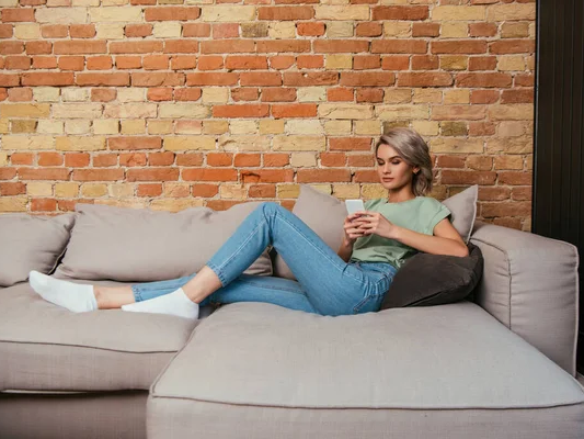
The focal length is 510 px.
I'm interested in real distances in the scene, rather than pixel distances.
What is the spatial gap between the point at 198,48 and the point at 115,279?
1.23 meters

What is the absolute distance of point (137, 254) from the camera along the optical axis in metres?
2.10

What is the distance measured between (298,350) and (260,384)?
15 cm

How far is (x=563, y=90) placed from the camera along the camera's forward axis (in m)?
2.45

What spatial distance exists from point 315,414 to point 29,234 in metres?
1.66

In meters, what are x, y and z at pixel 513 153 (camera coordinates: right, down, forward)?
(1.12, -0.33, 2.58)

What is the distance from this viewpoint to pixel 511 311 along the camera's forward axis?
5.16 ft

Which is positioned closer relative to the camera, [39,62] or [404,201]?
[404,201]

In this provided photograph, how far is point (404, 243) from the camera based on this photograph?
1.83 m

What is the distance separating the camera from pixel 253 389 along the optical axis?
111cm

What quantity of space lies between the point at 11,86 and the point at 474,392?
2613mm

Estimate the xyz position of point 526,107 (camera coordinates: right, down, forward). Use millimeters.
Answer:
(1173, -562, 2555)

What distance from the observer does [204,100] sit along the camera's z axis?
2610 mm

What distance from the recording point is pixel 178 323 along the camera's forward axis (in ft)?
5.25

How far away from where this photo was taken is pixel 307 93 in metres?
2.59

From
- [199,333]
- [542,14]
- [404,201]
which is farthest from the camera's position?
[542,14]

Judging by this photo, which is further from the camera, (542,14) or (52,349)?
(542,14)

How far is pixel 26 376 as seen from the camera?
146 cm

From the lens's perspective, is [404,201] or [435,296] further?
[404,201]

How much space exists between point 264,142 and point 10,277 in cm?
129

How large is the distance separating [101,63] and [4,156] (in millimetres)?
697

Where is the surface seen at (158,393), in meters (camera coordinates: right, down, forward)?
(-0.29, 0.37, 1.11)

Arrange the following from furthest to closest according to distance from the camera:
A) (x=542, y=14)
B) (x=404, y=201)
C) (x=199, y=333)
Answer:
(x=542, y=14) > (x=404, y=201) > (x=199, y=333)
